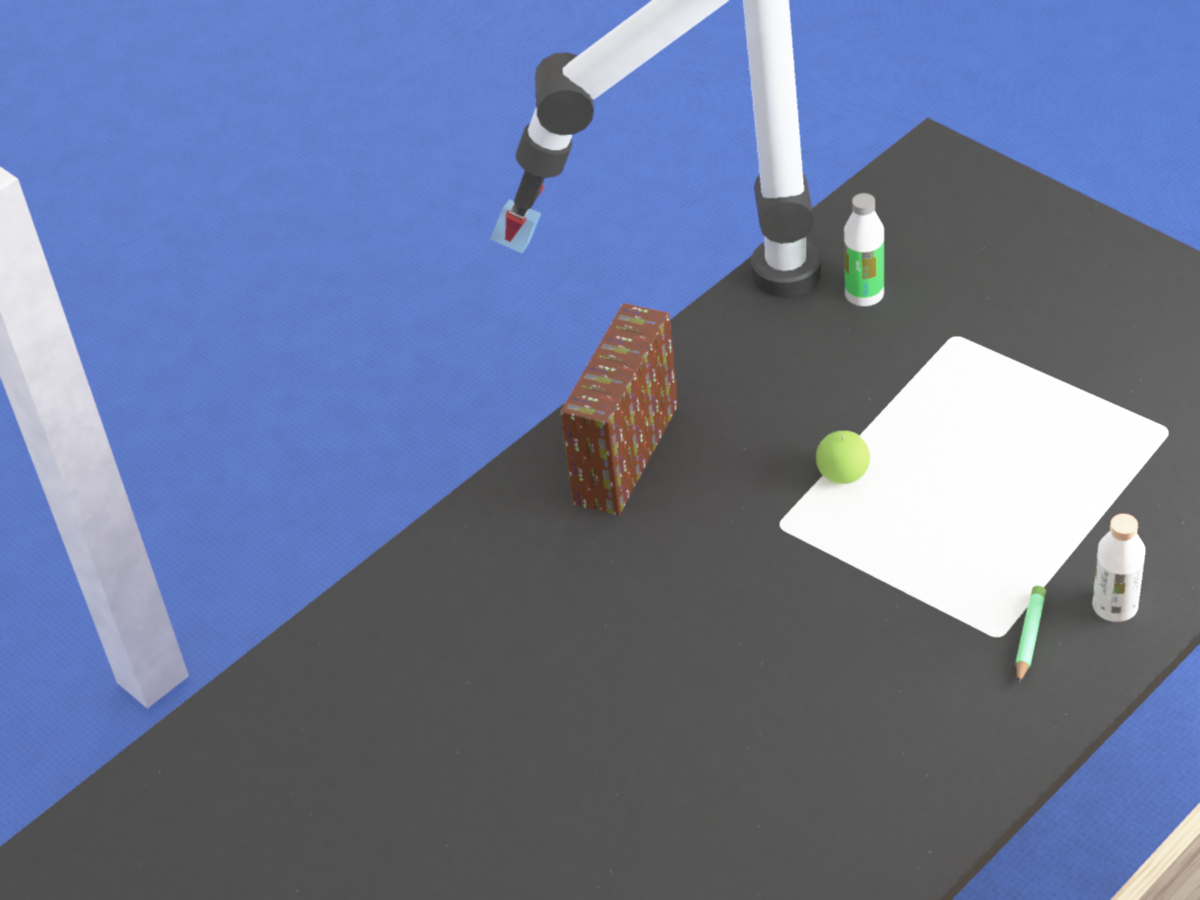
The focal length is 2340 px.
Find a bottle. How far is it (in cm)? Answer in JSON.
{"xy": [1119, 570], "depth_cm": 271.5}
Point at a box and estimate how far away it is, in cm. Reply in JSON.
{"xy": [619, 408], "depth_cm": 287.2}
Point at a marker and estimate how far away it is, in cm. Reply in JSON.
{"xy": [1030, 630], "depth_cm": 276.2}
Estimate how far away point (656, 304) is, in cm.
458.2
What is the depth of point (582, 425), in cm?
286.7
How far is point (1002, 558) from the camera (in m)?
2.863
